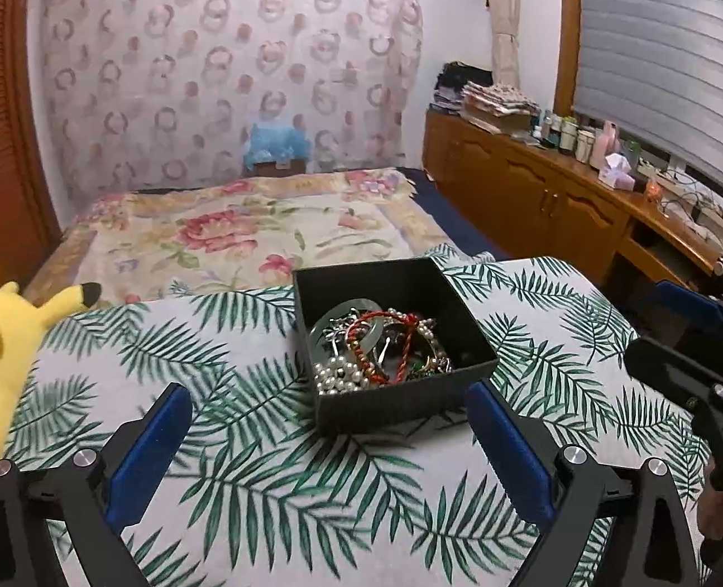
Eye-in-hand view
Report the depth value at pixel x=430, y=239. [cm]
105.7 cm.
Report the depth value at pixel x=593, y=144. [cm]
123.5 cm.
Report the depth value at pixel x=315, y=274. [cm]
28.7 cm.
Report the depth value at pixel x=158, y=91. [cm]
141.6 cm.
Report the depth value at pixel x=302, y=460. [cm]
21.3 cm.
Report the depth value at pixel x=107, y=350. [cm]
25.9 cm.
